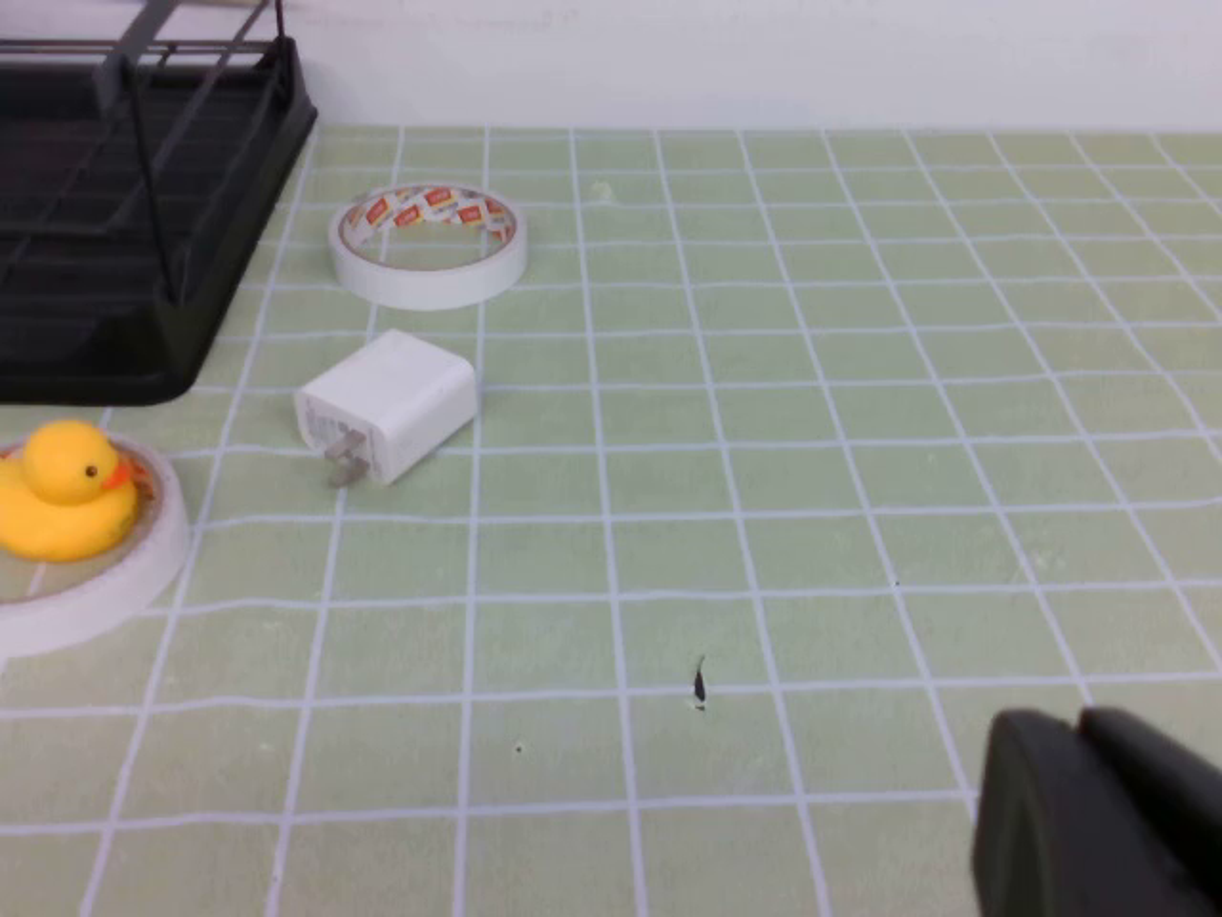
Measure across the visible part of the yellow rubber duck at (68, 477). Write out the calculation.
Real size ≈ 4.3 cm
Opposite edges: (68, 421), (68, 560)
Apparent size = 560 - 421 = 139 px
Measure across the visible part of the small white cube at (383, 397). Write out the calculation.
Real size ≈ 4.6 cm
Opposite edges: (351, 356), (428, 454)
Apparent size = √((428 - 351)² + (454 - 356)²) = 125 px
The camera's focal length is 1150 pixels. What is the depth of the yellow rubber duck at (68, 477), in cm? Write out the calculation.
Distance from the camera = focal length · real size / apparent size = 1150 · 4.3 / 139 = 35.6 cm
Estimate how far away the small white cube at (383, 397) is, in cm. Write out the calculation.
Distance from the camera = focal length · real size / apparent size = 1150 · 4.6 / 125 = 42.3 cm
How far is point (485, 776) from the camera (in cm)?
31.3
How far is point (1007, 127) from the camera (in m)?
0.646
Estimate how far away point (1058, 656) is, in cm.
35.3
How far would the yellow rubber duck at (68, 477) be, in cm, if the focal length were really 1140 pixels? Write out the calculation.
Distance from the camera = focal length · real size / apparent size = 1140 · 4.3 / 139 = 35.3 cm
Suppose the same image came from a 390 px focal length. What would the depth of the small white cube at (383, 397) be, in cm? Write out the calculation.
Distance from the camera = focal length · real size / apparent size = 390 · 4.6 / 125 = 14.4 cm
